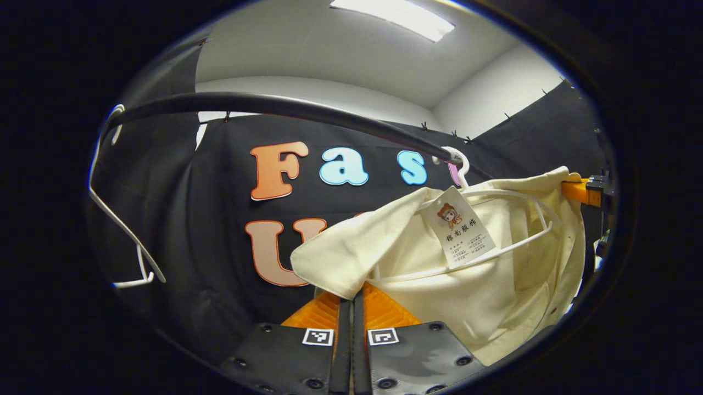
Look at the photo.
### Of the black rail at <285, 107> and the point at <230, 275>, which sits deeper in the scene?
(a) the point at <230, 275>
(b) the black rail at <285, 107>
a

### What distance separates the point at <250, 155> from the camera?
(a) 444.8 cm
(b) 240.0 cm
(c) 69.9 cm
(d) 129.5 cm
c

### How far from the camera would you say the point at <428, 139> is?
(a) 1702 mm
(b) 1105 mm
b

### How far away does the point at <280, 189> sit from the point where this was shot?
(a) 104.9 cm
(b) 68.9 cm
b

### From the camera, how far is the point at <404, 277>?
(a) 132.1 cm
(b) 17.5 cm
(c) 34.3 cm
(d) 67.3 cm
b

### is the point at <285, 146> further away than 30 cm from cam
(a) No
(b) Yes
b

